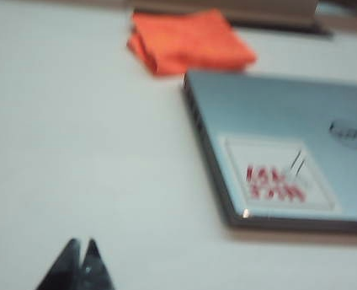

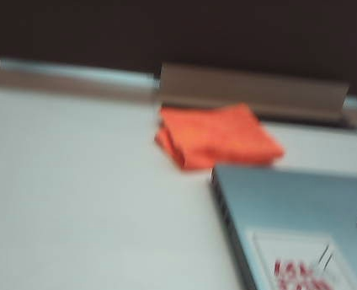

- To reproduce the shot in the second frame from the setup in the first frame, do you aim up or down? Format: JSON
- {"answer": "up"}
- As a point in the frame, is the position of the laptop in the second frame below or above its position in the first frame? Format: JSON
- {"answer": "below"}
